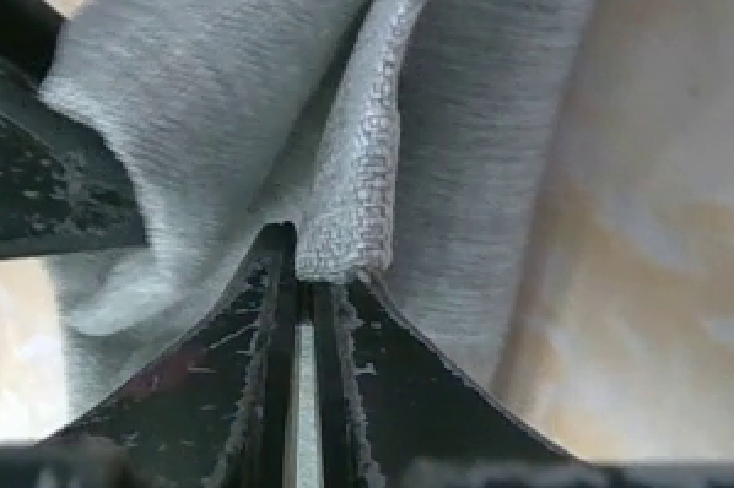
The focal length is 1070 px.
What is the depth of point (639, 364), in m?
0.162
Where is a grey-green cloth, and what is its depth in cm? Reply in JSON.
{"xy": [312, 74], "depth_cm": 15.1}
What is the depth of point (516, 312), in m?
0.177
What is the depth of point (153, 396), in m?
0.087
